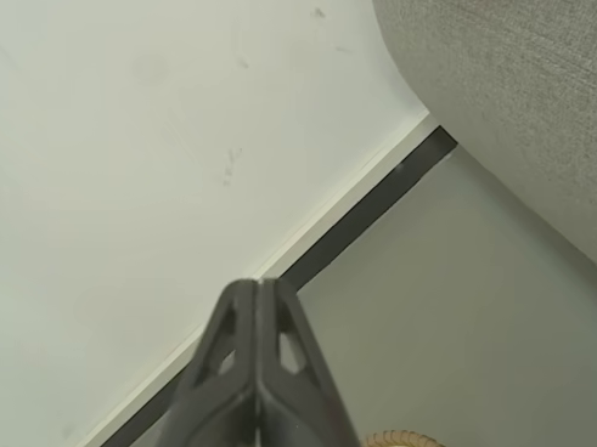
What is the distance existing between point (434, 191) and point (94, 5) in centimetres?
43.4

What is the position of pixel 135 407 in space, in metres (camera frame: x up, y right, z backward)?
(-0.274, -0.242, -0.842)

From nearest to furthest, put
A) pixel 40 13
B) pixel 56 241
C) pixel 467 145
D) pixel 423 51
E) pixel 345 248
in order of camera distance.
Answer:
pixel 423 51 → pixel 467 145 → pixel 40 13 → pixel 56 241 → pixel 345 248

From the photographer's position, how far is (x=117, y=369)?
81.2 centimetres

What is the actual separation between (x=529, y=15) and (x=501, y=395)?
372mm

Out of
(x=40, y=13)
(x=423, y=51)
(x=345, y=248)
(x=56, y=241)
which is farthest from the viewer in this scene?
(x=345, y=248)

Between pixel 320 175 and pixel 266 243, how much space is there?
113mm

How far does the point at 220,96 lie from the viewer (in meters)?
0.648

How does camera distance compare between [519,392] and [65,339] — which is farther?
[65,339]

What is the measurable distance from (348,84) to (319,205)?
6.11 inches

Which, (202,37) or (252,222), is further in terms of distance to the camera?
(252,222)

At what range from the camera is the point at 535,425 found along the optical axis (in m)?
0.507

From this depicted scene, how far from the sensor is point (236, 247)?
29.69 inches

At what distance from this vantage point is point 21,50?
57.6cm

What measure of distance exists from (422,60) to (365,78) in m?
0.265

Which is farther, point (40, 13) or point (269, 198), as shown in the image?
point (269, 198)

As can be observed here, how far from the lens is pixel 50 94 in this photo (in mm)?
603

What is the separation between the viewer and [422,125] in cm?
71.4

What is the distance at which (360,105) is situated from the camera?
0.694 metres

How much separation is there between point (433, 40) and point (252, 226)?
404 millimetres

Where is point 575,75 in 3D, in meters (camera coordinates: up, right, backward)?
(0.064, 0.121, -0.266)

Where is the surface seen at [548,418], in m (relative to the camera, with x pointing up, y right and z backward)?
(-0.171, 0.220, -0.502)

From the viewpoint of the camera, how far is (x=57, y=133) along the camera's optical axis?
2.052 feet
